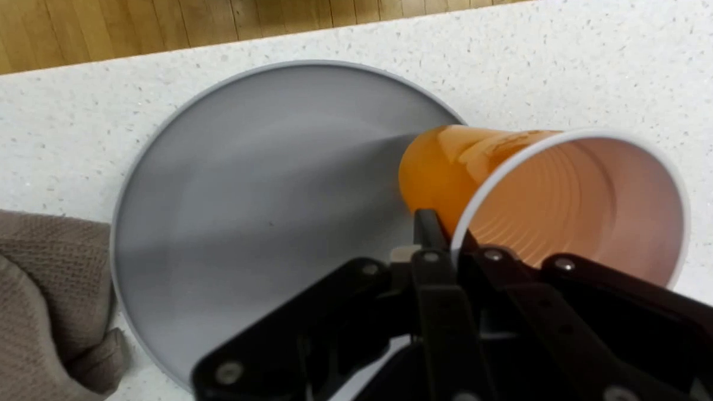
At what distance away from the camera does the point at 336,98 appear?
0.267m

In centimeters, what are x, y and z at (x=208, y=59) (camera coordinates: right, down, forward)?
(-8.6, -8.2, 25.3)

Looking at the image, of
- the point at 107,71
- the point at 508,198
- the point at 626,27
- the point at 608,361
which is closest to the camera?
the point at 608,361

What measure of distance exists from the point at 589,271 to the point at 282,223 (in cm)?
20.7

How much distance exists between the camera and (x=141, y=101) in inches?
10.13

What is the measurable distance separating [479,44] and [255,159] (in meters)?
0.157

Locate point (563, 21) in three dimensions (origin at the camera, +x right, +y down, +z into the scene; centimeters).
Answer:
(12.9, -11.2, 27.1)

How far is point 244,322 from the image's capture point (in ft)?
1.021

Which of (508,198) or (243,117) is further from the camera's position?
(243,117)

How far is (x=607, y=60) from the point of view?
0.928 feet

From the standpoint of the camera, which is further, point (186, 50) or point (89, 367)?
point (89, 367)

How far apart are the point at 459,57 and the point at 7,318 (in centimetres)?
32.5

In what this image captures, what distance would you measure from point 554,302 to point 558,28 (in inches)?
9.15

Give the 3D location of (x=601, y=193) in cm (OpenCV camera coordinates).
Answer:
(10.0, -0.3, 17.7)

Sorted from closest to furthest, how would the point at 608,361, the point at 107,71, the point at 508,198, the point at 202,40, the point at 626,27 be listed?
the point at 608,361, the point at 508,198, the point at 107,71, the point at 626,27, the point at 202,40

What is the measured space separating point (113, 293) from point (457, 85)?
26.6 cm

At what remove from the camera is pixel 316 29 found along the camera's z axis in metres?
1.011

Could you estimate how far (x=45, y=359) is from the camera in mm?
257

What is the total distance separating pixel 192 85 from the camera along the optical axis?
0.843 ft

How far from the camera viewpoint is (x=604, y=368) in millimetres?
76

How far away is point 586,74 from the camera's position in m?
0.284

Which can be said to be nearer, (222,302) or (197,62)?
(197,62)

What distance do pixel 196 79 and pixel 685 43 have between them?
0.314m
